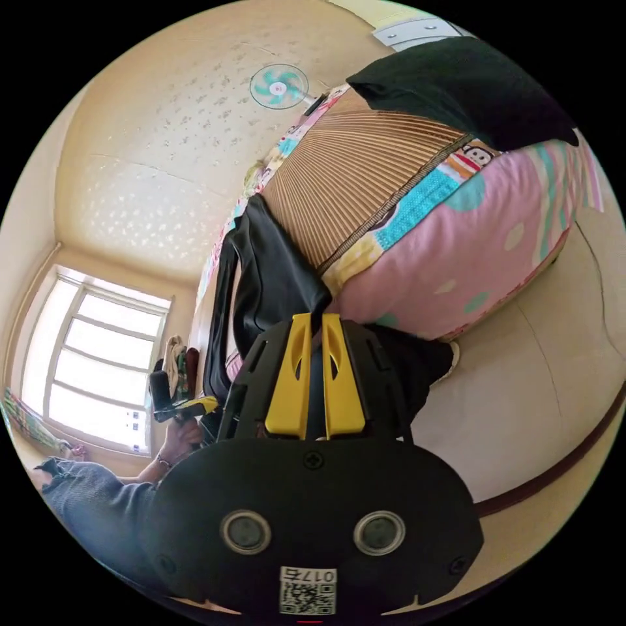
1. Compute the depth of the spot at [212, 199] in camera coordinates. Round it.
Estimated at 1.30 m.
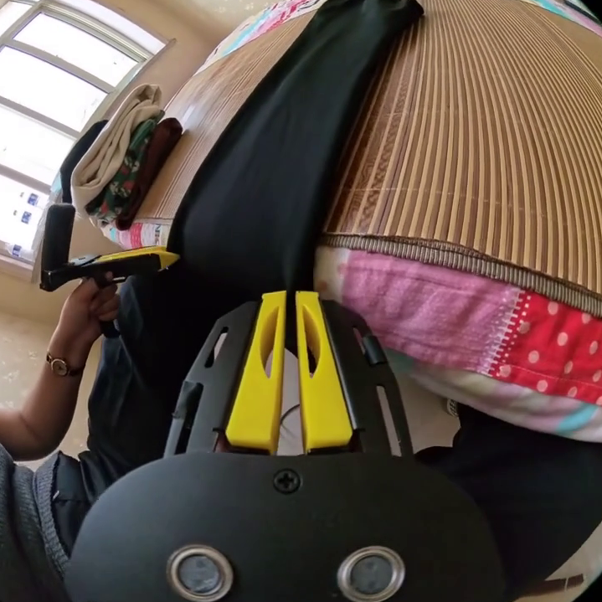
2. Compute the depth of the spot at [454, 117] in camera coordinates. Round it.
Estimated at 0.14 m.
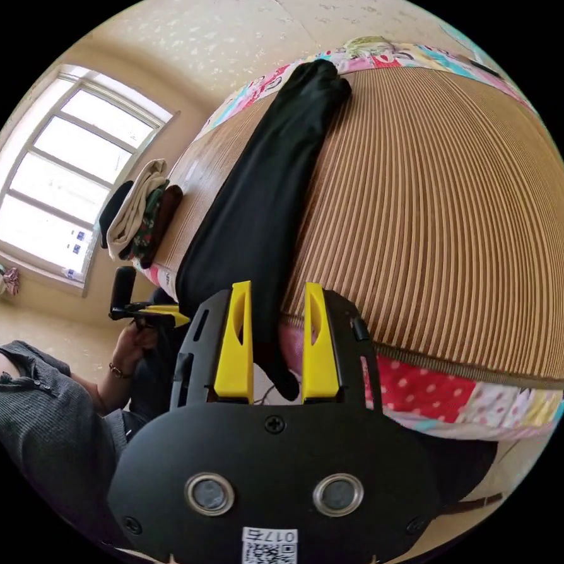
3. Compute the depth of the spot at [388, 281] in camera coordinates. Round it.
Estimated at 0.14 m.
